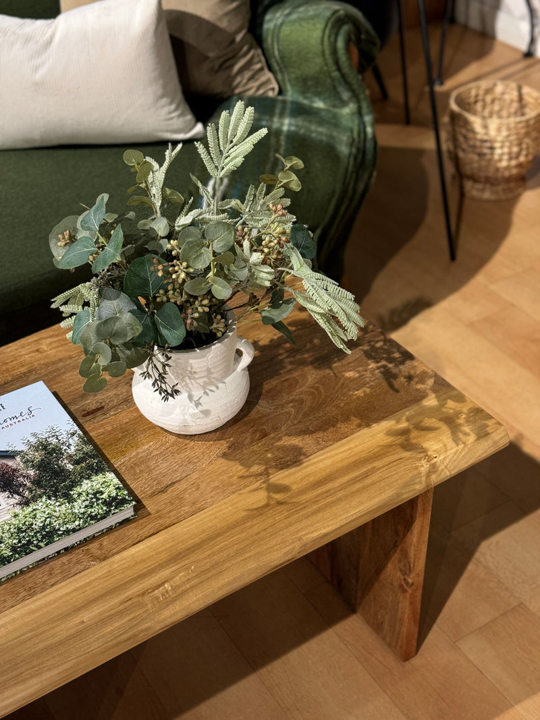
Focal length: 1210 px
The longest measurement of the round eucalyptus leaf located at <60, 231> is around 6 centimetres.
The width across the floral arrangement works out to 34 centimetres.
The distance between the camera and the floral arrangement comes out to 154 centimetres.
